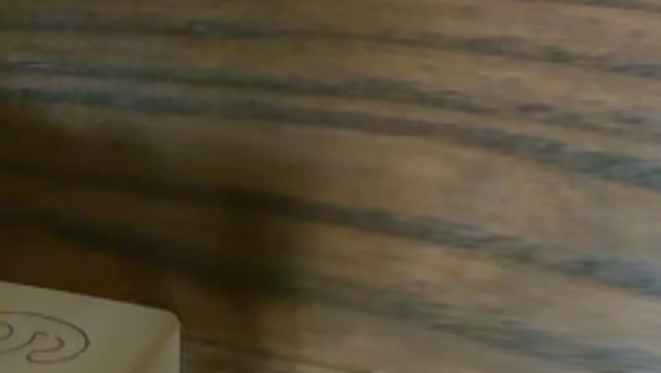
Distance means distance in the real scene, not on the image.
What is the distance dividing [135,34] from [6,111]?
0.80 inches

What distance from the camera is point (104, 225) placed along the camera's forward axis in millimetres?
103

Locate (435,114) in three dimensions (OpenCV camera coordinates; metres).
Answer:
(0.011, -0.007, 0.093)

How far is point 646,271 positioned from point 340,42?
0.040 metres

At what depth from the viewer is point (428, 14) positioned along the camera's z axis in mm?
90

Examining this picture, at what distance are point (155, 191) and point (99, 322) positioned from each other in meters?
0.017

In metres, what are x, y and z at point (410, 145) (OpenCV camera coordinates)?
(0.008, -0.004, 0.094)

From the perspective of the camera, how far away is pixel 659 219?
0.093 meters

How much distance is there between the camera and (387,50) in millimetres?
92

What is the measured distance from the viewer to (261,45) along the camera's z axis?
0.307 feet

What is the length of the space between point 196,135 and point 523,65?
0.036 meters

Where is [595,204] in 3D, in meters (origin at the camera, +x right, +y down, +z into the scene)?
(0.027, 0.002, 0.093)

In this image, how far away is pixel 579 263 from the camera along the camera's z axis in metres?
0.095

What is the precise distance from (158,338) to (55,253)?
2.0 cm

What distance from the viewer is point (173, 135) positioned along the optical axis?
0.322 feet

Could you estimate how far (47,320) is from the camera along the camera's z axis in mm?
97

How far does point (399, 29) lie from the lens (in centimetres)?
9.1

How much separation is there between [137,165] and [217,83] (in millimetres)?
15
